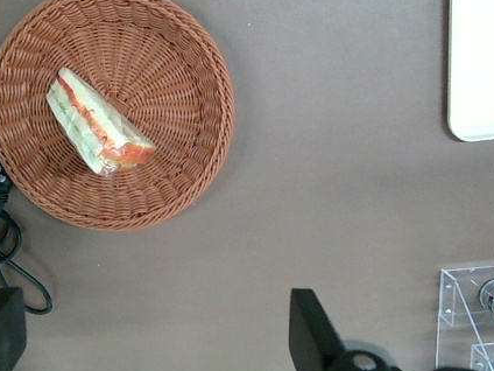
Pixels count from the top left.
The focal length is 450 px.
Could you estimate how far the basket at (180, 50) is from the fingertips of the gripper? ~43.5 cm
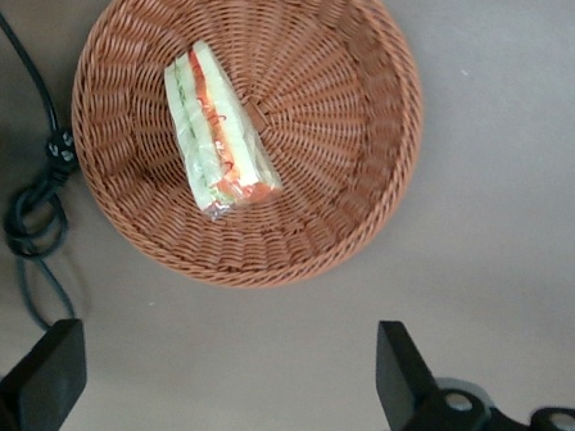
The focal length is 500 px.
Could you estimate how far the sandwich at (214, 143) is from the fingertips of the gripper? ~22.3 cm
